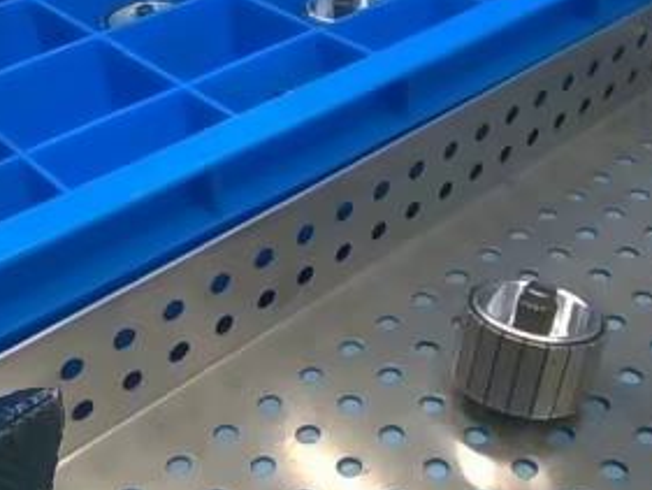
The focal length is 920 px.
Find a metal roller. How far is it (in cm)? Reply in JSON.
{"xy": [534, 337], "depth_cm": 23.2}
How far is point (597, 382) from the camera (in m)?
0.262
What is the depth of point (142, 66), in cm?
33.0
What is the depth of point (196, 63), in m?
0.378
